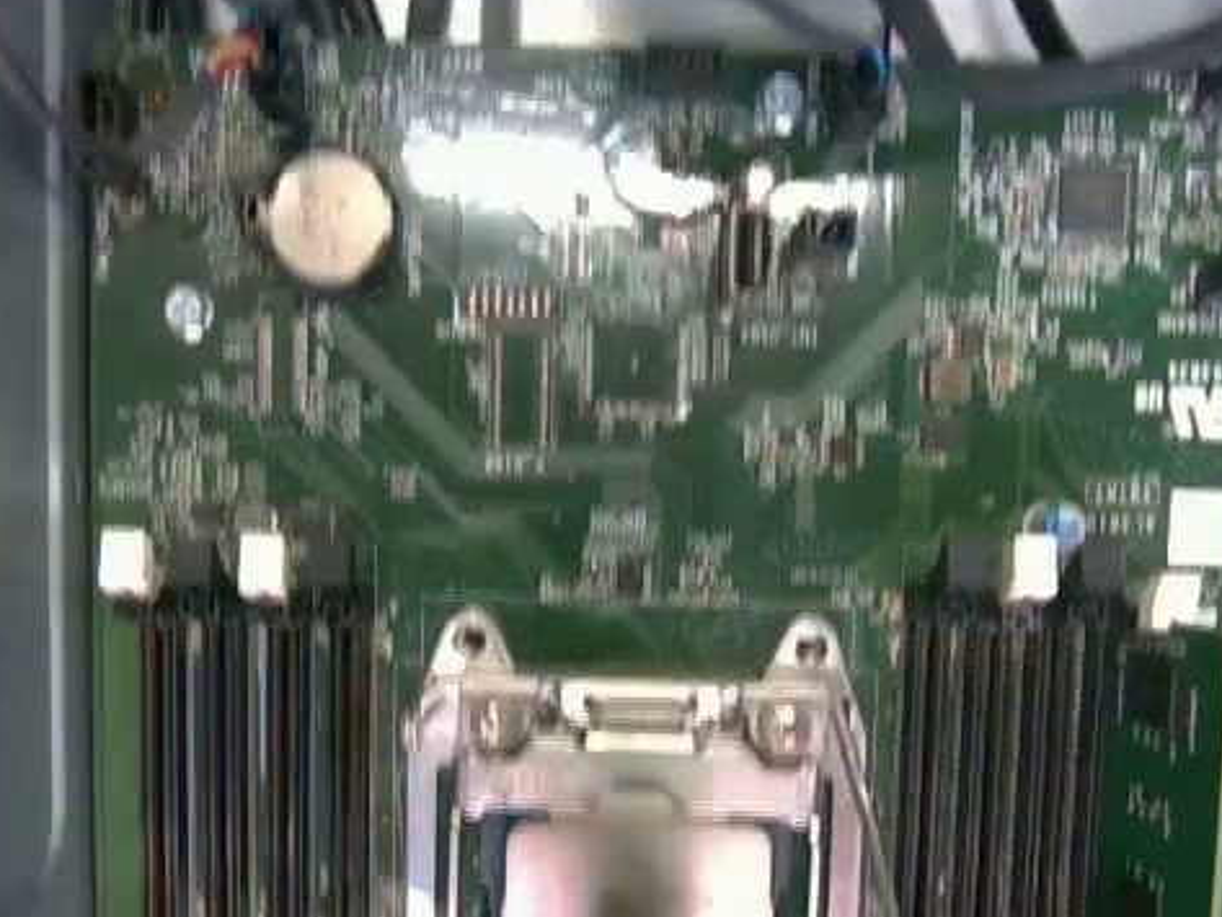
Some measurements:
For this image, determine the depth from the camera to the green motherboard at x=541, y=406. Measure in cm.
Roughly 16.9 cm from the viewpoint.
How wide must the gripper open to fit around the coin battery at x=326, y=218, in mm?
Looks like 23 mm.
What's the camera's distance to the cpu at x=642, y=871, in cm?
Its depth is about 16.6 cm.
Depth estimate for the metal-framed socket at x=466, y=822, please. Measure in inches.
Somewhere near 6.7 in.
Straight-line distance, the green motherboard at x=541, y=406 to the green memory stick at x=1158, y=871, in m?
The distance is about 0.120 m.
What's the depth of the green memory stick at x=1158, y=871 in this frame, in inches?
About 6.0 in from the camera.
